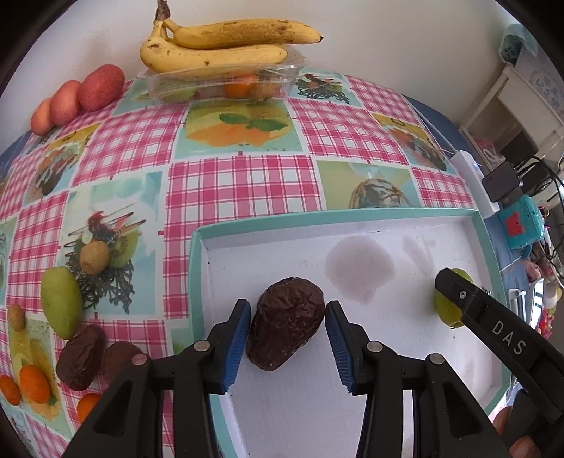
(1) Is the dark wrinkled avocado too wide to fit between gripper fingers opened all the way to 0.6 inches?
Solution: Yes
(2) If the green mango-like fruit at [445, 310] stays put, which way does the dark wrinkled avocado go to reach it, right or left?
Solution: Right
